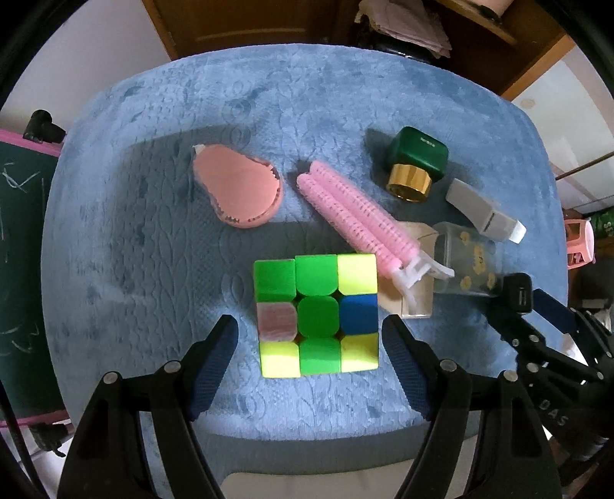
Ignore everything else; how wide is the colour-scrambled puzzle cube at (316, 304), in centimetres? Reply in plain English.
The width of the colour-scrambled puzzle cube at (316, 304) is 5.2 centimetres.
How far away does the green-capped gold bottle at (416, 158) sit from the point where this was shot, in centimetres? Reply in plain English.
From where the picture was taken, the green-capped gold bottle at (416, 158) is about 12.7 centimetres away.
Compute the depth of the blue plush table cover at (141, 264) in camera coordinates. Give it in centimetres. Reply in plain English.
Along the camera's viewing axis, the blue plush table cover at (141, 264) is 14.5 centimetres out.
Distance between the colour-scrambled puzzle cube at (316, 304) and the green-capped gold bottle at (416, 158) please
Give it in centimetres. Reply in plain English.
As the crow flies, the colour-scrambled puzzle cube at (316, 304) to the green-capped gold bottle at (416, 158) is 10.7 centimetres.
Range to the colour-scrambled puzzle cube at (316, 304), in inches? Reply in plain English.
The colour-scrambled puzzle cube at (316, 304) has a depth from the camera of 3.9 inches.
